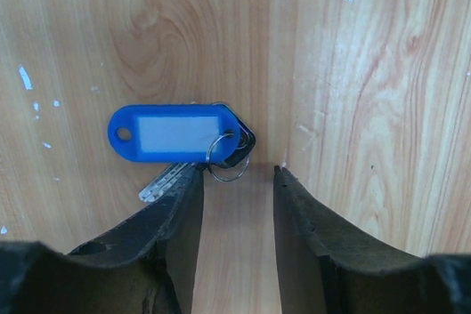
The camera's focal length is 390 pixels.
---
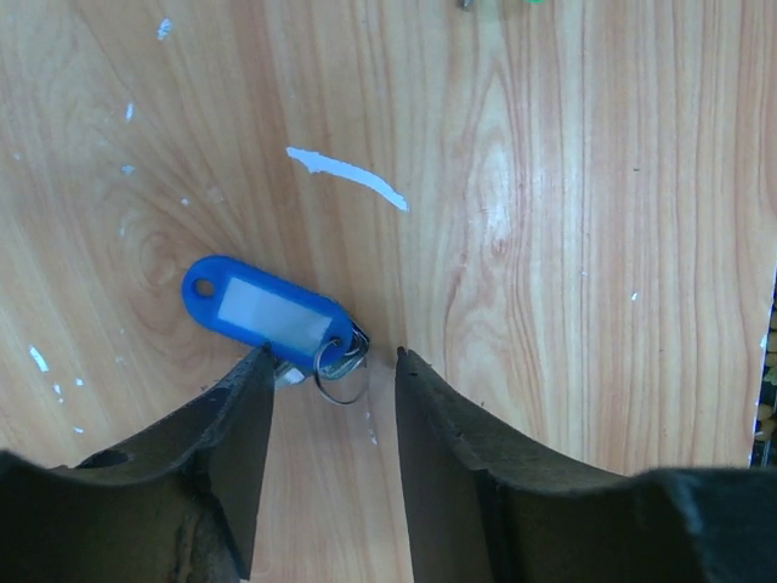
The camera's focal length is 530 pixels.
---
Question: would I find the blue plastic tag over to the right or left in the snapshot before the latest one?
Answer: left

